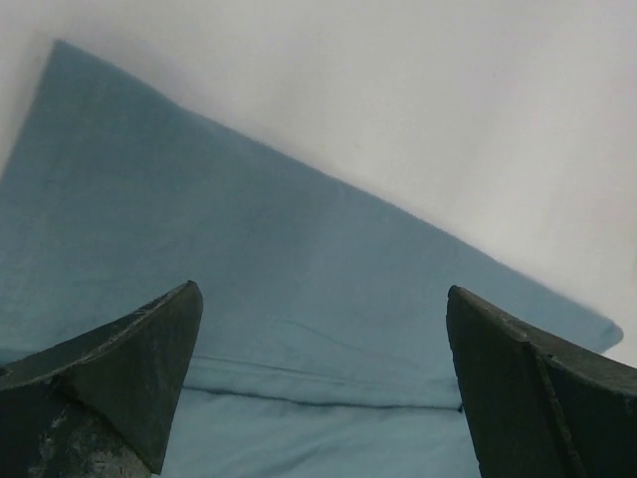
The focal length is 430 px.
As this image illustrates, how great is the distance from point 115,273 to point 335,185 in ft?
0.46

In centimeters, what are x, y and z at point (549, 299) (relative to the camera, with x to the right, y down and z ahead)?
(26.0, 6.8, 47.6)

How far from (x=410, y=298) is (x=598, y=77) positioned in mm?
324

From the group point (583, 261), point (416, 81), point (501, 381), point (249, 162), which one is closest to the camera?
point (501, 381)

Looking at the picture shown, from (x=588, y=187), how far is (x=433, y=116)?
275 mm

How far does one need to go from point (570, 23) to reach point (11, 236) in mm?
466

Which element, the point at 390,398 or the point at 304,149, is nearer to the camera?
the point at 304,149

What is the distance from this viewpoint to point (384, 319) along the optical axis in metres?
0.33

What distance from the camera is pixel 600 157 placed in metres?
0.48

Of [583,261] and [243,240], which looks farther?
[583,261]

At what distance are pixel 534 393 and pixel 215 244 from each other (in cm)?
18.6

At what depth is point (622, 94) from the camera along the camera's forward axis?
18.92 inches

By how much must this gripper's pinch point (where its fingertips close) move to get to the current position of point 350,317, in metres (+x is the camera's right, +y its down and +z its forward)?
(0.022, 0.037, 0.159)

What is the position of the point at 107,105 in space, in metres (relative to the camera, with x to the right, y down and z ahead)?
(-0.096, -0.061, 0.196)

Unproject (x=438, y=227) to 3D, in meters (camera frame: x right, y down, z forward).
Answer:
(0.096, -0.009, 0.343)

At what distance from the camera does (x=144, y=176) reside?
0.21 metres

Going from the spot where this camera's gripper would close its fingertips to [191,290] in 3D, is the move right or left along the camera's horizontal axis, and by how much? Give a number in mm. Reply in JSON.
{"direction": "left", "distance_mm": 41}

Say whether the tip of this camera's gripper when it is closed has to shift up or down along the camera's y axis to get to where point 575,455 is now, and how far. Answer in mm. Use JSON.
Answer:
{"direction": "down", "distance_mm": 18}

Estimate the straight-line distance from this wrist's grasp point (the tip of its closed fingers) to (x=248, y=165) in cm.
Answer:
11.7

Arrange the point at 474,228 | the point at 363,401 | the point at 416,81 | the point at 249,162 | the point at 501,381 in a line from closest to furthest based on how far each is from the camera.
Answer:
the point at 501,381 → the point at 249,162 → the point at 416,81 → the point at 363,401 → the point at 474,228

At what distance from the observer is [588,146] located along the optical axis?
1.504 feet

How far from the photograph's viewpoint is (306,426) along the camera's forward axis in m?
0.30

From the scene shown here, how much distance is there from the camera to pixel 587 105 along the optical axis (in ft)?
1.44

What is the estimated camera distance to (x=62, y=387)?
0.07 metres

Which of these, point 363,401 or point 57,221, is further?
point 363,401

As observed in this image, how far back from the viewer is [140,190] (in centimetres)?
21.2

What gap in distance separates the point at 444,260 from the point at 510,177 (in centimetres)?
10.6
